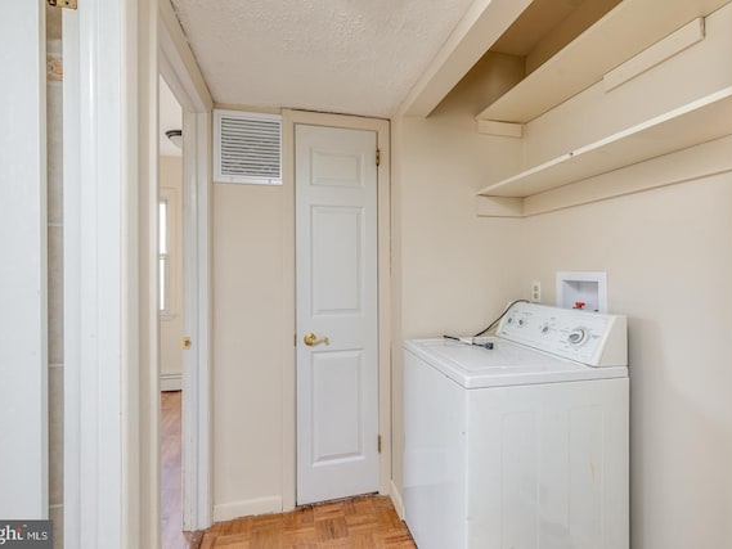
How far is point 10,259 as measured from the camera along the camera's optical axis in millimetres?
770

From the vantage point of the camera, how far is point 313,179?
202 centimetres

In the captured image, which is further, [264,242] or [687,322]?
[264,242]

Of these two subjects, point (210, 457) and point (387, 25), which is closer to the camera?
point (387, 25)

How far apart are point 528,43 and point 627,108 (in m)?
0.80

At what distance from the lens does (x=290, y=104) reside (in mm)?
1938

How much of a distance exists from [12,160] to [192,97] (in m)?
1.08

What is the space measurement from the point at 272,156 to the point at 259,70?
0.45 meters

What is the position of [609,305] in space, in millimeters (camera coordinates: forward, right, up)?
(1423, 996, -126)

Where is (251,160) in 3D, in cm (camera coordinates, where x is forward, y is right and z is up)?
(194, -62, 62)

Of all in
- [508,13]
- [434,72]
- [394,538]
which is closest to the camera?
[508,13]

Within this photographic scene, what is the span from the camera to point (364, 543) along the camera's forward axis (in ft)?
5.66

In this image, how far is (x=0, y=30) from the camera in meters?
0.76

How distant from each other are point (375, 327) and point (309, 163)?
101 cm

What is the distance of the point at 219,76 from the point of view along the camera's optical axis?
1.66 m

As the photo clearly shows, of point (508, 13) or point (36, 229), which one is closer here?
point (36, 229)

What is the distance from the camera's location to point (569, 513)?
3.99 ft

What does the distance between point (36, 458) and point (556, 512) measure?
1488 millimetres

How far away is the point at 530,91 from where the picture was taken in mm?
1619

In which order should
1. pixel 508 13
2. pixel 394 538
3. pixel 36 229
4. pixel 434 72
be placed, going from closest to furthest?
pixel 36 229 < pixel 508 13 < pixel 434 72 < pixel 394 538

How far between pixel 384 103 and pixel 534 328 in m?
1.37

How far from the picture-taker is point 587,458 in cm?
123

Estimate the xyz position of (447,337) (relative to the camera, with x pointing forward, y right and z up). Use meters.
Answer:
(1.83, 0.42, -0.33)
